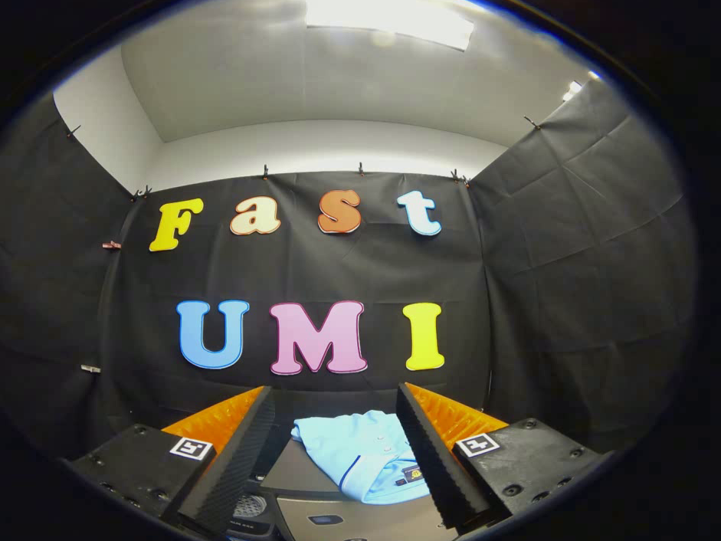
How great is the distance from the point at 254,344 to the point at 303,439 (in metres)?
0.558

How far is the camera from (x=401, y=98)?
1.918 metres

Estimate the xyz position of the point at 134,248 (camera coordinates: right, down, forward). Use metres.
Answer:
(-1.182, -0.156, 0.923)

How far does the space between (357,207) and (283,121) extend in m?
1.866

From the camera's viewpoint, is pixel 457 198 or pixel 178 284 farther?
pixel 457 198

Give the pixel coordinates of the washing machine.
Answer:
(300, 475)

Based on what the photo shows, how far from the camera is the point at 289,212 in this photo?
1110 mm

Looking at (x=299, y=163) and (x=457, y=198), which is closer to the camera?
(x=457, y=198)

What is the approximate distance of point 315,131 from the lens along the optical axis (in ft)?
6.797

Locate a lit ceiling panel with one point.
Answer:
(388,19)

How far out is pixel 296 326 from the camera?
0.890m

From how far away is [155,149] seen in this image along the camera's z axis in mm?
1647

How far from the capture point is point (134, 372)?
2.209 ft

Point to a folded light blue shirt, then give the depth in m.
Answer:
(368,456), 0.313 m

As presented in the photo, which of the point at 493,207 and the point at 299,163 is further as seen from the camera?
the point at 299,163

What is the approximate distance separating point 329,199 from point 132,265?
109.7 cm

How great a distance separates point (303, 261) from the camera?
101.0cm

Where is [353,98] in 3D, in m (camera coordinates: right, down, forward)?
(-0.011, -1.930, 1.895)

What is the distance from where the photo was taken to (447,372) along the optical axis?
0.882 metres

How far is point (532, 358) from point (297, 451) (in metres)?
0.886
